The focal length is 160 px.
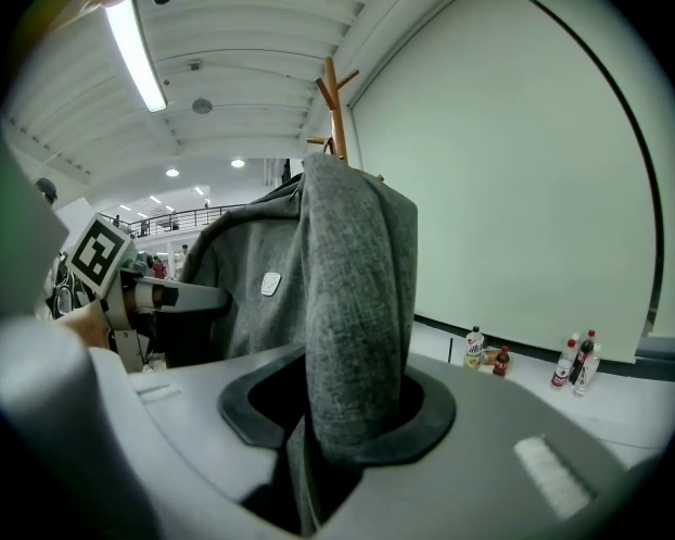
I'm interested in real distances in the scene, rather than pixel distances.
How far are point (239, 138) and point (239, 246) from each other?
280.8 cm

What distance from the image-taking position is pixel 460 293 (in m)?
0.80

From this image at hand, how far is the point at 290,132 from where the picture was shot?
193.1 centimetres

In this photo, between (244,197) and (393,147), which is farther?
(244,197)

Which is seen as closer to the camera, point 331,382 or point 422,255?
point 331,382

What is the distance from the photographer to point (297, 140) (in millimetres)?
2114

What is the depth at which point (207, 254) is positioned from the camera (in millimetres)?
185

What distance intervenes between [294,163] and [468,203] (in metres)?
3.22

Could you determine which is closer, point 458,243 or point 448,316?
point 458,243

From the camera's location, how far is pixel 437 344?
35.02 inches

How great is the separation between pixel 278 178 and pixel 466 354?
283.38 inches

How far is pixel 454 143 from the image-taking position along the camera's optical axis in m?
0.64

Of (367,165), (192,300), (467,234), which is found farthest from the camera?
(367,165)

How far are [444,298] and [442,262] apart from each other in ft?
0.73

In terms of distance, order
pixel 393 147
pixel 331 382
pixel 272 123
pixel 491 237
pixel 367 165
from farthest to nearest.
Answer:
pixel 272 123 > pixel 367 165 > pixel 393 147 > pixel 491 237 > pixel 331 382

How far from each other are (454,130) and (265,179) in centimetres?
679.0

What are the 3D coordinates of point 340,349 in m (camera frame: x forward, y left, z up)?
(0.063, -0.001, -0.032)

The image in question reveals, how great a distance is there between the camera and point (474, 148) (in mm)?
549

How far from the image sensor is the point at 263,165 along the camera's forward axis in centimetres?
510.9

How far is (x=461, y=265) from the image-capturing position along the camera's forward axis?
0.77 m

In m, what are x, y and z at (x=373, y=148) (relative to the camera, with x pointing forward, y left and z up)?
(1.193, -0.309, 1.043)

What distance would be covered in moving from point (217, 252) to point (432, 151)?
45.34 inches

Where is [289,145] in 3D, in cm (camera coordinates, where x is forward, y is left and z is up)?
(210.4, 75.2, 191.5)
